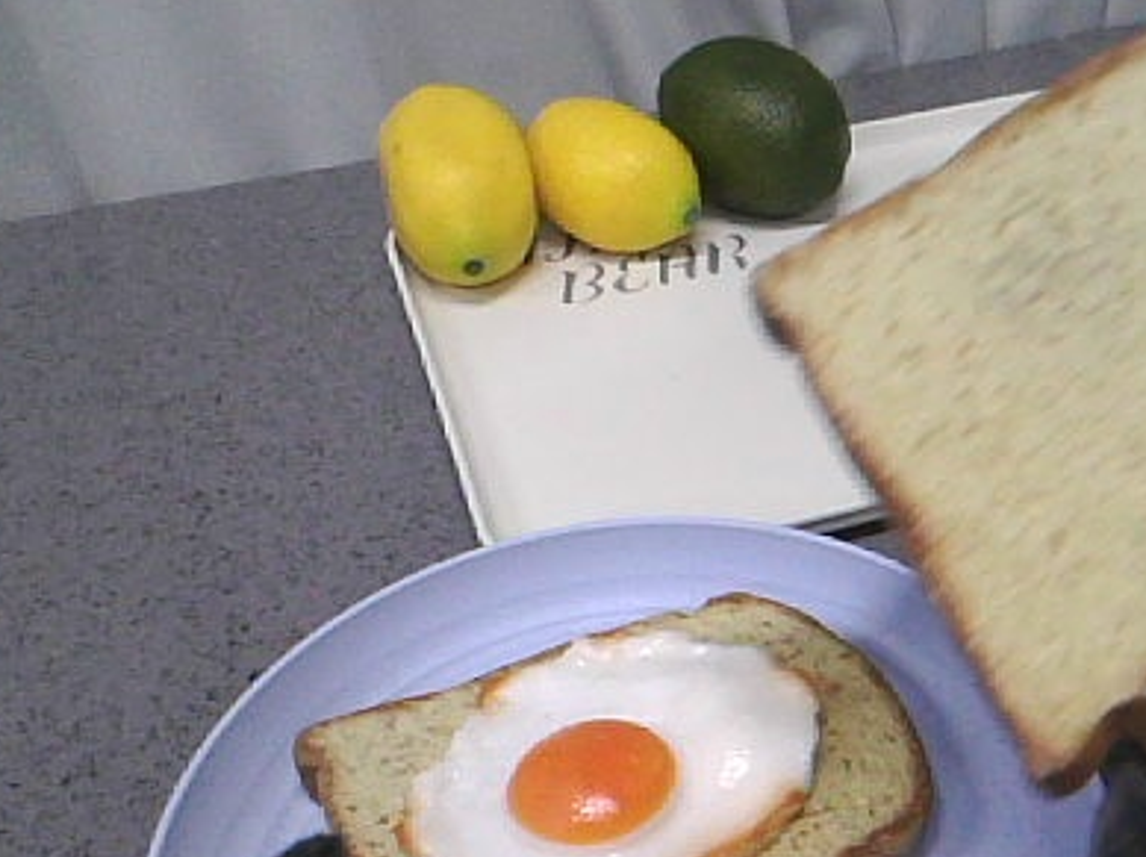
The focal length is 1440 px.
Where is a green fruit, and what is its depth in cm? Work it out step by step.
Position in the image: (761, 116)
Edge pixels: (697, 159), (833, 83)
Span in the image = √((833 - 697)² + (159 - 83)²) = 156 px
Actual span ≈ 6.3 cm
Depth = focal length · actual span / span in the image = 1440 · 6.3 / 156 = 58.2 cm
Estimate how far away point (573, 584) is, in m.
0.421
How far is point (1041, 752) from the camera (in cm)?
23.7
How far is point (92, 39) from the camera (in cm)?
61.9
